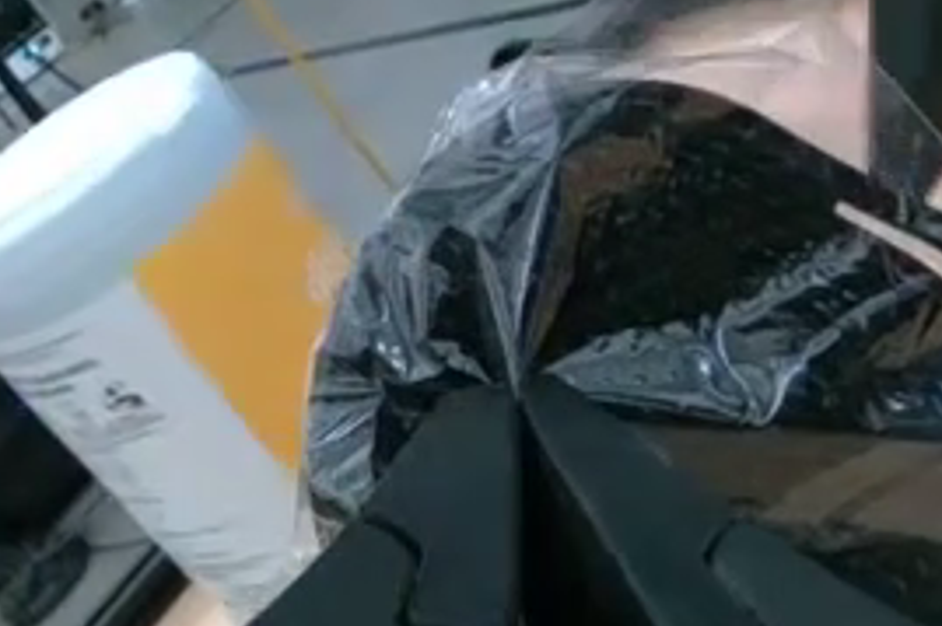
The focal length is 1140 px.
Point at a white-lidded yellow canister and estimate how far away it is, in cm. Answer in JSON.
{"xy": [131, 260], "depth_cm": 30.2}
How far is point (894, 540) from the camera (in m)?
0.115
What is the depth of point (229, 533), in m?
0.344
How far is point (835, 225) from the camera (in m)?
0.118
